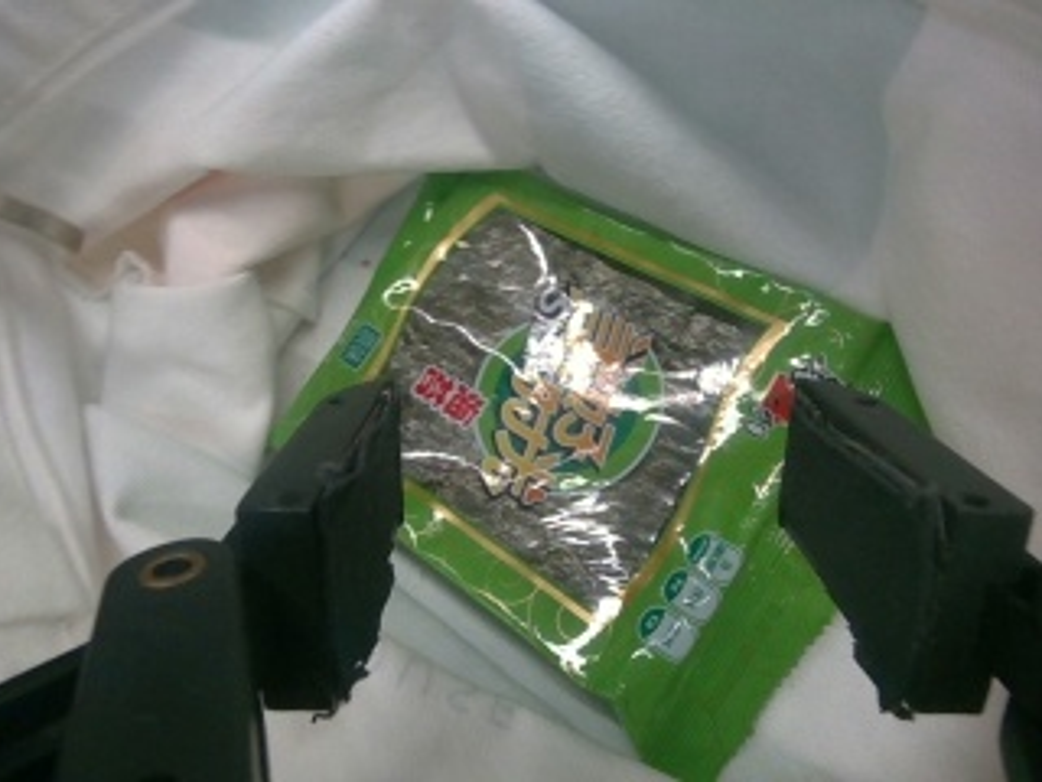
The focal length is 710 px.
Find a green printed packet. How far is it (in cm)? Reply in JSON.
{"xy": [594, 353], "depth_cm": 18.4}
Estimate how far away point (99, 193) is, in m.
0.203
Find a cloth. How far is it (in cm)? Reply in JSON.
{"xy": [949, 154], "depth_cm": 13.3}
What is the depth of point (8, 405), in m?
0.166
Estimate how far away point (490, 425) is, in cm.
18.5
